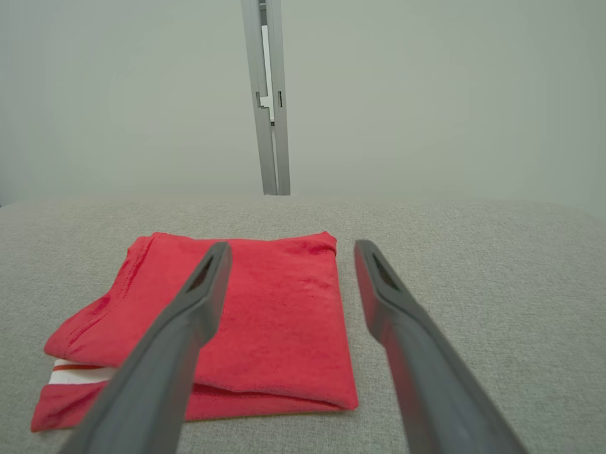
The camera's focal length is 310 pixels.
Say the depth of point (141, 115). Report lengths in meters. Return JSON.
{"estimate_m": 0.799}
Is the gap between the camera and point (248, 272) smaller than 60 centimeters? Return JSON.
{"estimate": true}
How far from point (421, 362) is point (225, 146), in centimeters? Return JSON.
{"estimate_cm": 82.1}
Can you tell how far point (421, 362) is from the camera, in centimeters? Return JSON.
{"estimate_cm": 6.8}
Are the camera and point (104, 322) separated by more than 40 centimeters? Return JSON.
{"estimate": false}
